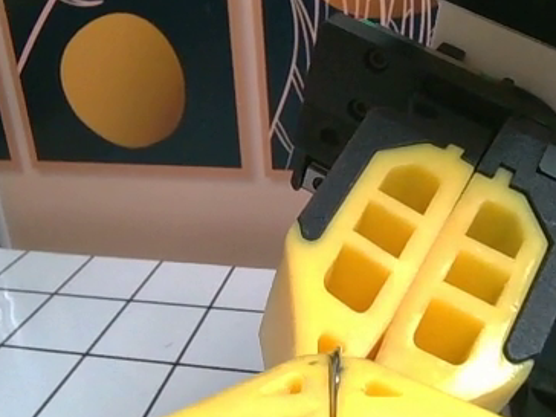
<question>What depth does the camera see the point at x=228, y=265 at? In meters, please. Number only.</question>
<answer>0.869</answer>
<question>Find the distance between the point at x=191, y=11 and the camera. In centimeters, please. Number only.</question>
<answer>73.8</answer>
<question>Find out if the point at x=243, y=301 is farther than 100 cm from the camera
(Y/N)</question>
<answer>N</answer>
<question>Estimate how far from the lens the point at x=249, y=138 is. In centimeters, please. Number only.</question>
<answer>79.0</answer>
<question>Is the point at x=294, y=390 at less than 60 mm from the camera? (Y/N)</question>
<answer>N</answer>
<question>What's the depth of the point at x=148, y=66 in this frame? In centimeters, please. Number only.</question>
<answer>78.3</answer>
